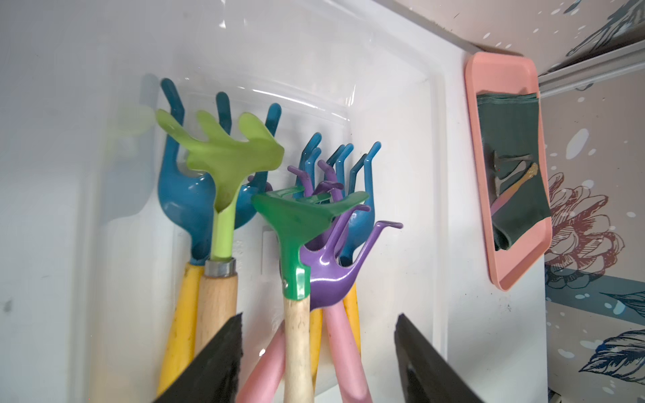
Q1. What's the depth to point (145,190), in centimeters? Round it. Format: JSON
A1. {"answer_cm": 16}

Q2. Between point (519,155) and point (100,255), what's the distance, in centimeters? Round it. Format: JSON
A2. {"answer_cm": 63}

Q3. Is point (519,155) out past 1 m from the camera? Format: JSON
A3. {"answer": false}

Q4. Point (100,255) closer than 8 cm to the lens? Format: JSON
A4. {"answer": false}

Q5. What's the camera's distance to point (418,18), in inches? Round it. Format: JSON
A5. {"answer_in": 13}

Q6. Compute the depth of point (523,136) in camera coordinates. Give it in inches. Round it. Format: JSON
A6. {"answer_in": 18}

